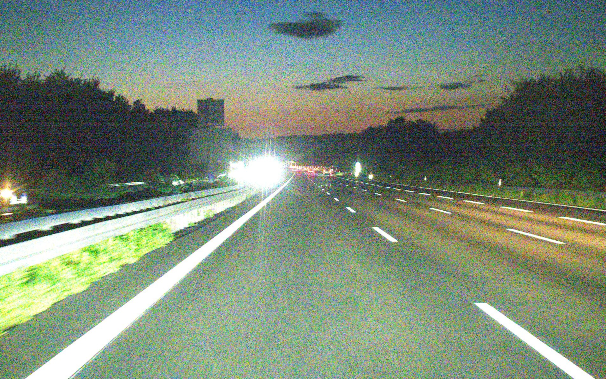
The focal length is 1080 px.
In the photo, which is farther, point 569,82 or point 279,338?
point 569,82

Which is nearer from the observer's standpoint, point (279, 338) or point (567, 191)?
point (279, 338)

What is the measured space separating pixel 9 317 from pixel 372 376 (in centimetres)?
398

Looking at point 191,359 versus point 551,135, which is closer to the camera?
point 191,359

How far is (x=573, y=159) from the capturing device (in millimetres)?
72100

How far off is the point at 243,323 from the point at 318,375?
2818 millimetres

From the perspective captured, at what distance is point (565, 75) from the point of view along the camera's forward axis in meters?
78.4

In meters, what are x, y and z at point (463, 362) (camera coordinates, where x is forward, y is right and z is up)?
(8.80, 1.32, -1.43)

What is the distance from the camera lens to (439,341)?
9.96 metres

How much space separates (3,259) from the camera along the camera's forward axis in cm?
1134

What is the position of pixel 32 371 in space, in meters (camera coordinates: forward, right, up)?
(8.26, -2.05, -1.41)

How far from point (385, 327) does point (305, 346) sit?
1.52 m

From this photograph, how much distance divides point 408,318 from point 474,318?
701 millimetres

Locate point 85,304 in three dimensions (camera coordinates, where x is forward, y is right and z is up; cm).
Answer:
(1240, -247, -135)

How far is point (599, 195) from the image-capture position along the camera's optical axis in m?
55.6

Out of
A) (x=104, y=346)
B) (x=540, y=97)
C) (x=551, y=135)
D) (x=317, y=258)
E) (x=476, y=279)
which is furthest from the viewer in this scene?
(x=540, y=97)

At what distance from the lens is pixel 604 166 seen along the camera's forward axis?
63958 millimetres

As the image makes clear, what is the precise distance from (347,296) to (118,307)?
2.92 metres

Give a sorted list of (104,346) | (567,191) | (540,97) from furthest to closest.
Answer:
1. (540,97)
2. (567,191)
3. (104,346)

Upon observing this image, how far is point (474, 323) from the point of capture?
1113cm

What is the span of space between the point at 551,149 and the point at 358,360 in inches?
2611

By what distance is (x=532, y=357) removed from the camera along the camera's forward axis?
902 cm

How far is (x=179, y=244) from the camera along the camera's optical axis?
73.7ft
